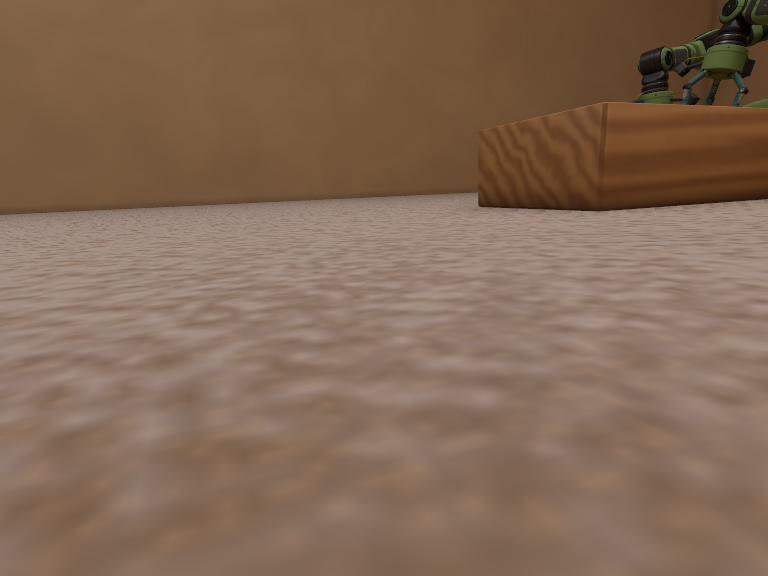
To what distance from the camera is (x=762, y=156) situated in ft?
2.739

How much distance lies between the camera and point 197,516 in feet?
0.234

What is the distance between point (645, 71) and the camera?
124.3cm

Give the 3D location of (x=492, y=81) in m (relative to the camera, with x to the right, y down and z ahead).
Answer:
(0.687, -1.307, 2.938)

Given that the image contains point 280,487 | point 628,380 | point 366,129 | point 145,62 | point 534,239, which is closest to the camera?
point 280,487

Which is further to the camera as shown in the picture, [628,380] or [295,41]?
[295,41]

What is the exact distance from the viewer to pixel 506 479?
3.05 inches

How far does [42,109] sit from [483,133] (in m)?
2.156

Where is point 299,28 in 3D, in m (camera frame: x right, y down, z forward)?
(-0.447, -1.373, 2.457)

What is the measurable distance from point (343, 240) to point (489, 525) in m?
0.400

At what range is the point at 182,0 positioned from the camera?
2238 millimetres

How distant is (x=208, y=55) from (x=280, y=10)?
0.447m

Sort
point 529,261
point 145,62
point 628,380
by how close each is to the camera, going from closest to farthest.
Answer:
point 628,380, point 529,261, point 145,62

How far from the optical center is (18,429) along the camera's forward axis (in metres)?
0.101

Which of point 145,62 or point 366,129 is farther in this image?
point 366,129

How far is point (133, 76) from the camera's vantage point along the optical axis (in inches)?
87.36

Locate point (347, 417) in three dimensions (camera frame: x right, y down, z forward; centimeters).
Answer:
(-0.8, 2.8, 10.1)

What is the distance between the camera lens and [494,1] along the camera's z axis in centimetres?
284.6

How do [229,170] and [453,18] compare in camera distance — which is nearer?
[229,170]

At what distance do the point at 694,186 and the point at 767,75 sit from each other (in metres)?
3.536

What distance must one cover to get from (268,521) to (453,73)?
10.173ft

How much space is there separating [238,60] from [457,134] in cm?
133.5

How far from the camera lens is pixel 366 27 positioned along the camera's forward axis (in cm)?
258.6
